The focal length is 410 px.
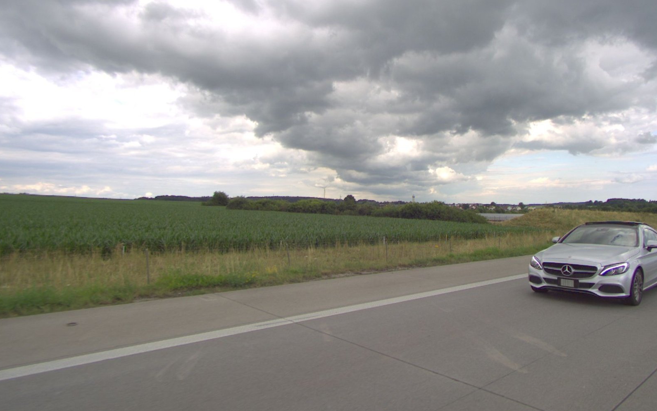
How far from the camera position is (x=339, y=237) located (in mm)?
30397

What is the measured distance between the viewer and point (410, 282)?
9258mm

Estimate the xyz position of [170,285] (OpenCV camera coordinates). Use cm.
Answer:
(-314, 155, 825)

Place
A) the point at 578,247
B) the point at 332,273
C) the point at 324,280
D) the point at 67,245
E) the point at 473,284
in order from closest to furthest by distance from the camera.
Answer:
1. the point at 578,247
2. the point at 473,284
3. the point at 324,280
4. the point at 332,273
5. the point at 67,245

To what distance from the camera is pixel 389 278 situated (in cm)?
1003

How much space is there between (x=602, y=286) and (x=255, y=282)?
6.73m

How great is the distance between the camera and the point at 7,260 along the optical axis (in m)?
16.8

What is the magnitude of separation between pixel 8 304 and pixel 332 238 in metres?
24.2

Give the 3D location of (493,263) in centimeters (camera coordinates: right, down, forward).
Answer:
(539, 181, 1320)

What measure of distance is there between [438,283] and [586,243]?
3.31 metres

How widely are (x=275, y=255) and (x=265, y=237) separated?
10.9 feet

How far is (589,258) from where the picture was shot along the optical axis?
723cm

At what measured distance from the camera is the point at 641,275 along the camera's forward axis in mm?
6825

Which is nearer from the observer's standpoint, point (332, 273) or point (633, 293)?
point (633, 293)

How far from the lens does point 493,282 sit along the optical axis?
30.2 feet

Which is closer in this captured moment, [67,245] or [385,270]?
[385,270]

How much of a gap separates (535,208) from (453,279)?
6964 centimetres

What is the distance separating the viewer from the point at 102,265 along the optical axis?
1855cm

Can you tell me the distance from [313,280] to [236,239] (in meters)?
16.6

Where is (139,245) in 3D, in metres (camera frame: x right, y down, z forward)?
(-10.54, 2.16, 23.17)

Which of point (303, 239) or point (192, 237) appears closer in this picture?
point (192, 237)

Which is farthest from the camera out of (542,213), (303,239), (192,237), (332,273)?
(542,213)

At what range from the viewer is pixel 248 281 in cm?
903
